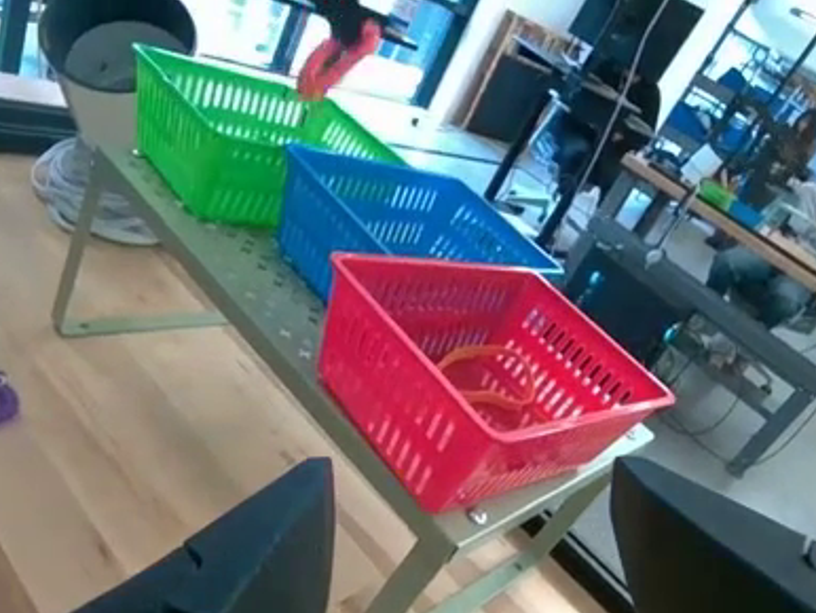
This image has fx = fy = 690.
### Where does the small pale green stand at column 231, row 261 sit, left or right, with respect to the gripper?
left

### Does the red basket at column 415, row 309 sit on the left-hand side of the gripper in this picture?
yes

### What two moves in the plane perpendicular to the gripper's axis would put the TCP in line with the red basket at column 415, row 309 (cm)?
1.5 centimeters left, 3.8 centimeters down

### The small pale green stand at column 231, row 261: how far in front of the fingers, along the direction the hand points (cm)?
about 26.8 centimeters

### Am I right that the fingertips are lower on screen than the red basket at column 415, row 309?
yes

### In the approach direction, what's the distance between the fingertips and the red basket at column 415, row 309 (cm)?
about 22.7 centimeters

